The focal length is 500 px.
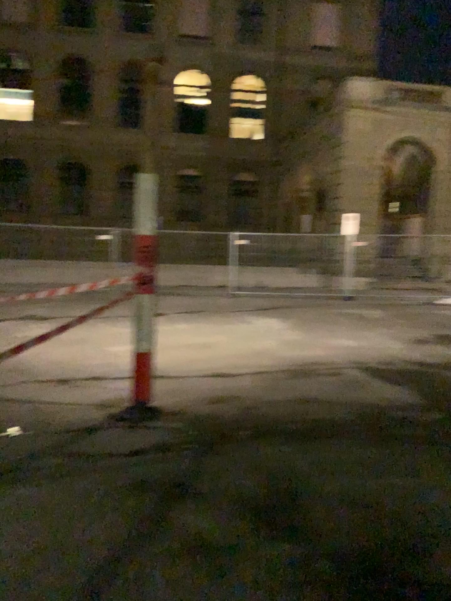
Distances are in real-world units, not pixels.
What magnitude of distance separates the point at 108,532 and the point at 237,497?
2.38 ft

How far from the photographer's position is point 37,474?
119 inches

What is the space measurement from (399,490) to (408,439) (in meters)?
0.89

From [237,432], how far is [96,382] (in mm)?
1808

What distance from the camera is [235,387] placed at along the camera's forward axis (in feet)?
16.3

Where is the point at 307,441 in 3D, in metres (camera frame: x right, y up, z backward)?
(0.60, -1.06, -3.61)

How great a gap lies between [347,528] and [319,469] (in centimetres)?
66

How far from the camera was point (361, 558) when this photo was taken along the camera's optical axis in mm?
2238

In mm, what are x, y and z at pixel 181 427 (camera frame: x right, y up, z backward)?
(-339, -1035, -3883)

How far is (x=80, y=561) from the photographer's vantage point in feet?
7.19

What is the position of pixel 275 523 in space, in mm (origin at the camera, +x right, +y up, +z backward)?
(252, -1154, -2514)

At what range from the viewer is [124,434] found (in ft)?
12.1

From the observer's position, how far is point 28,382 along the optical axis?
483cm

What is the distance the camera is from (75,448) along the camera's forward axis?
341cm

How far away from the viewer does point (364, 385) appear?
4.96 meters

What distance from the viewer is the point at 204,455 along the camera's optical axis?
10.9 feet

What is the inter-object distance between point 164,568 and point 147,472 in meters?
0.94
